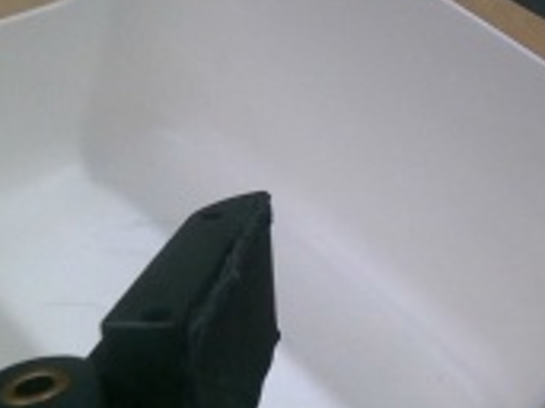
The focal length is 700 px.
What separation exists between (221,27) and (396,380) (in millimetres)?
177

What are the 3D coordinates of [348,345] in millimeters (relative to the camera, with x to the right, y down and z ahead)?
(33, 60, 296)

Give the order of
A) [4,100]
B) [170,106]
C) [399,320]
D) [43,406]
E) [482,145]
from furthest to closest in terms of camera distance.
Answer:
1. [170,106]
2. [4,100]
3. [399,320]
4. [482,145]
5. [43,406]

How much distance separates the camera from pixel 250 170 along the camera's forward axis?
0.346 m

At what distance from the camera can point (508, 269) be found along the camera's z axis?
10.18 inches

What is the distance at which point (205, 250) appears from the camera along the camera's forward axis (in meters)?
0.083

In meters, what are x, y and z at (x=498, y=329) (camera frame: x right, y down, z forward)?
(0.092, 0.052, 0.273)

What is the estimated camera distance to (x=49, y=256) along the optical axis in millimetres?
324

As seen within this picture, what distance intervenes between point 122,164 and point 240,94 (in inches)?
2.68

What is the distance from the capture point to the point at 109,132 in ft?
1.184

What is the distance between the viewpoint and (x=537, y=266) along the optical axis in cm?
24.7

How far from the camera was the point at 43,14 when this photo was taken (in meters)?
0.323

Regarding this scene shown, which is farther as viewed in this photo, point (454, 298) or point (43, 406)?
point (454, 298)

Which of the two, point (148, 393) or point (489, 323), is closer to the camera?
point (148, 393)

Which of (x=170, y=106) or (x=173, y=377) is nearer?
(x=173, y=377)

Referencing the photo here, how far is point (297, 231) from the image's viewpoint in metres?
0.331

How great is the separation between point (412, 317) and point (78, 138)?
183 mm

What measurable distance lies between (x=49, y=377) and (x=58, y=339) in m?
0.236

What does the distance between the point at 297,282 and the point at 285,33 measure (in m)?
0.110

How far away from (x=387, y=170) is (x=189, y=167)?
107 millimetres

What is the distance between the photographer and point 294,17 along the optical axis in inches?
11.62

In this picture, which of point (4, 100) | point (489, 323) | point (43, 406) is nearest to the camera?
point (43, 406)

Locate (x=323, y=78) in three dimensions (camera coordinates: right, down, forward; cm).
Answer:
(2.3, -5.4, 29.6)
